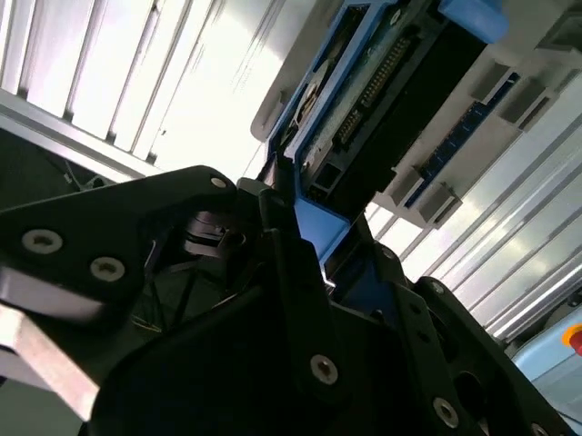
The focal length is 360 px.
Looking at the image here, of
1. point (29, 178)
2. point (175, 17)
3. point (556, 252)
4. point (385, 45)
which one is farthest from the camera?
point (29, 178)

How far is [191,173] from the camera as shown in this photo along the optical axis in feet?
0.347

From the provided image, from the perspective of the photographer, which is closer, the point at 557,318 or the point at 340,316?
the point at 340,316

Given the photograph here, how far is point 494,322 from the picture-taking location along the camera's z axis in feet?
1.468

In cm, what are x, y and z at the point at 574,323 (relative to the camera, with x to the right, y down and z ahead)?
(31.3, 11.8, 39.1)

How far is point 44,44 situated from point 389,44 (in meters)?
0.316

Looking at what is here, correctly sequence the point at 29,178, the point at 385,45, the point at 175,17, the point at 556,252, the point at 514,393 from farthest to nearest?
the point at 29,178 > the point at 556,252 > the point at 175,17 > the point at 385,45 > the point at 514,393

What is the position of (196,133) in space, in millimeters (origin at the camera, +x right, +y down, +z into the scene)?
(-86, -77, 334)

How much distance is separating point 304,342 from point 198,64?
293mm

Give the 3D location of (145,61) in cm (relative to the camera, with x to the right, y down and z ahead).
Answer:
(-12.2, -13.2, 30.3)

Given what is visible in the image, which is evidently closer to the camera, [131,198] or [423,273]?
[131,198]

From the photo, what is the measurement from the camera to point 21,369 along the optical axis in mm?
68

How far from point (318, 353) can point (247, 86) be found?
0.936 ft

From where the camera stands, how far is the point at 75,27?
0.955ft

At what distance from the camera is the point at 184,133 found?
0.334 m

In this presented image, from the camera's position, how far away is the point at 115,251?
7.0 cm

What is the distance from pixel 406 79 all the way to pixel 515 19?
249 millimetres

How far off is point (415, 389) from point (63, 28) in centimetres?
35.8

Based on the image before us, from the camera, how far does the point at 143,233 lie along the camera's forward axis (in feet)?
0.270

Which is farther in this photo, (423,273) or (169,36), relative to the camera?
(423,273)

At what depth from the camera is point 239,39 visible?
0.294 meters

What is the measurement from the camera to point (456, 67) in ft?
0.332
